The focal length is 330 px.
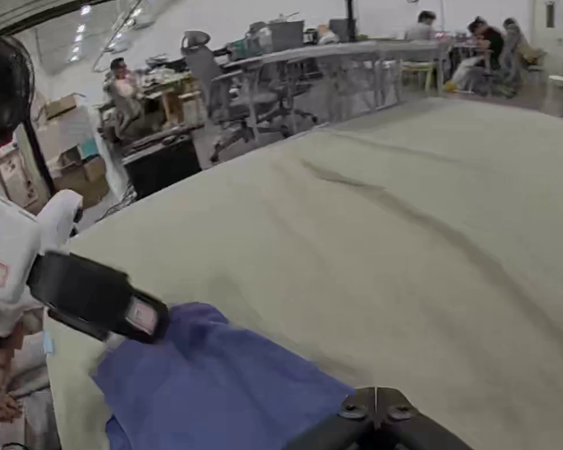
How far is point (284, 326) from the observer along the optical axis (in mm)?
311

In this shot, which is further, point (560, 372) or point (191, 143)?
point (191, 143)

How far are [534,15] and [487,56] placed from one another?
2.784 metres

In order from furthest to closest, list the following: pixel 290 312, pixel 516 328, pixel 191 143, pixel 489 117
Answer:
pixel 191 143 → pixel 489 117 → pixel 290 312 → pixel 516 328

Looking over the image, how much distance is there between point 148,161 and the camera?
1585 mm

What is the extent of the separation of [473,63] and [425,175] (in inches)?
169.34

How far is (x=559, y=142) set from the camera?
23.85 inches

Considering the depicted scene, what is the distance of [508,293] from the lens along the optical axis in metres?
0.267

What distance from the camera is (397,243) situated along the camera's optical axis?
0.386 m

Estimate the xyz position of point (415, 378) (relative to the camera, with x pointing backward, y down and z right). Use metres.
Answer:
(-0.223, 0.122, 0.101)

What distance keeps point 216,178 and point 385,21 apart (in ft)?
26.650

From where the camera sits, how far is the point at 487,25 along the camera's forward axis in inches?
129.60

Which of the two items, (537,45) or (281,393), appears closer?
(281,393)

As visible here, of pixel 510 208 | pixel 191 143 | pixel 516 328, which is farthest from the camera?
pixel 191 143

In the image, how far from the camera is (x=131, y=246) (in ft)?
1.794

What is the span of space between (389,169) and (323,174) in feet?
0.420

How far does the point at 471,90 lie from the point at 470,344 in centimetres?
479.7

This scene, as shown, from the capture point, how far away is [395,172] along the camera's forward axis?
573 mm

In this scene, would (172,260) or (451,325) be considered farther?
(172,260)

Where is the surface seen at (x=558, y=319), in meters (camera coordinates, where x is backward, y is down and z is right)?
(-0.217, 0.088, 0.252)

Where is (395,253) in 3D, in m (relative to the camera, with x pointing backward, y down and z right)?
(-0.368, 0.033, 0.133)

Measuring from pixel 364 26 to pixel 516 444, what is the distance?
29.690ft

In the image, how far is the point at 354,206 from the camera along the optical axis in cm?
49.1
